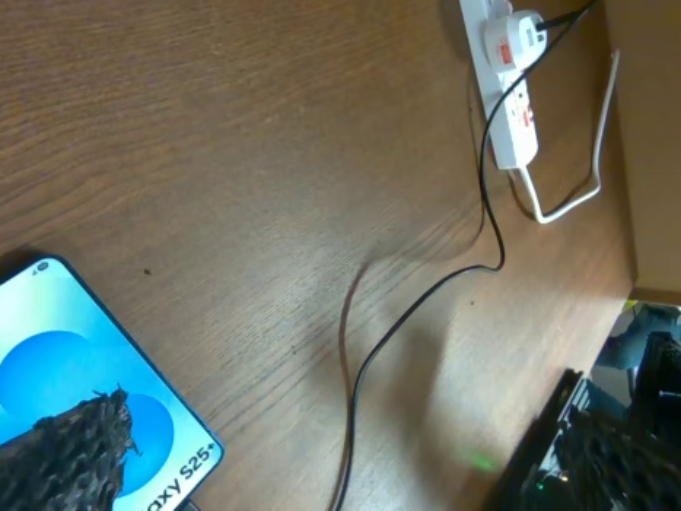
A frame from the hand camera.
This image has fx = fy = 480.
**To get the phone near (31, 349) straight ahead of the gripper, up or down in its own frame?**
Down.

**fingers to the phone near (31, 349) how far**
19.3 centimeters.

